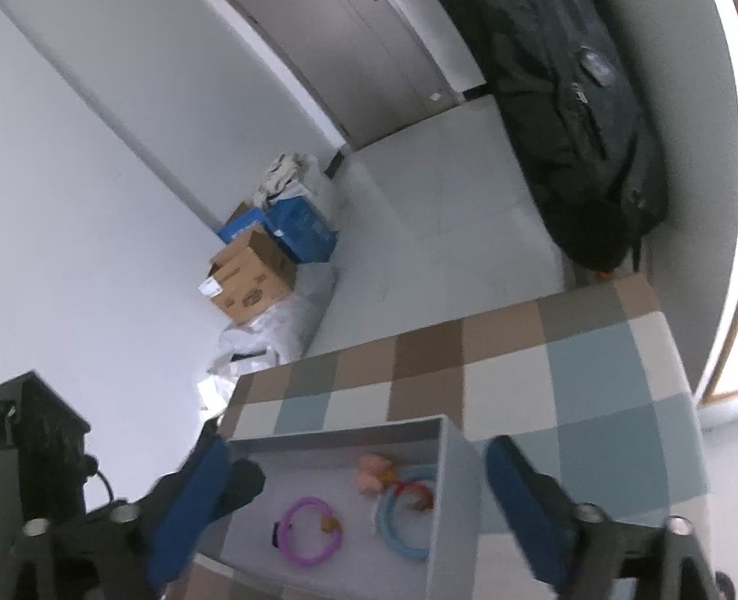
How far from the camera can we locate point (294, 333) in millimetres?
1109

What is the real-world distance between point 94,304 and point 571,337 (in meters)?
1.160

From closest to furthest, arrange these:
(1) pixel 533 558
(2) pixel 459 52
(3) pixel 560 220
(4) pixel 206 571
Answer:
(1) pixel 533 558 → (4) pixel 206 571 → (3) pixel 560 220 → (2) pixel 459 52

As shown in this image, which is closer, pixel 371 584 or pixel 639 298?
pixel 371 584

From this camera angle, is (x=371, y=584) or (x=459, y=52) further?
(x=459, y=52)

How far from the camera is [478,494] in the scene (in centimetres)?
17.7

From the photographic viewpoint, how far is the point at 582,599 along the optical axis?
37mm

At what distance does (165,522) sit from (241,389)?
1.202 feet

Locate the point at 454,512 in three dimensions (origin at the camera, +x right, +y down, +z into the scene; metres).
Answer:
(0.042, 0.100, 0.145)

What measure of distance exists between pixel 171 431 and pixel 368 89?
2.243 metres

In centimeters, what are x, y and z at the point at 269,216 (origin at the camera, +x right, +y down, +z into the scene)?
(-37.0, -31.8, 128.5)

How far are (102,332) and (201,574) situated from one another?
914mm

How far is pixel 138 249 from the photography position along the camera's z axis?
102.1cm

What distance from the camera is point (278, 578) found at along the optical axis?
0.660 feet

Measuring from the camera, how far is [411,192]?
4.970ft

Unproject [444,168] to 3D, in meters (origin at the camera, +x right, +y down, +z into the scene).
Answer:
(0.336, -0.593, 1.507)

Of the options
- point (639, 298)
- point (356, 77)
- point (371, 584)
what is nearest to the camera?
point (371, 584)

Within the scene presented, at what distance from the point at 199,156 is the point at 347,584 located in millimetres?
1612

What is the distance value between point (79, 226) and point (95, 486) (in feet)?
2.603

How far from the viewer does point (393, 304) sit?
3.489ft

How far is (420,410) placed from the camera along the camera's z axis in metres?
0.253

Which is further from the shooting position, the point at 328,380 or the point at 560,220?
the point at 560,220

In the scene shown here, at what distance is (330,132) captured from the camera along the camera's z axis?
235.2 centimetres
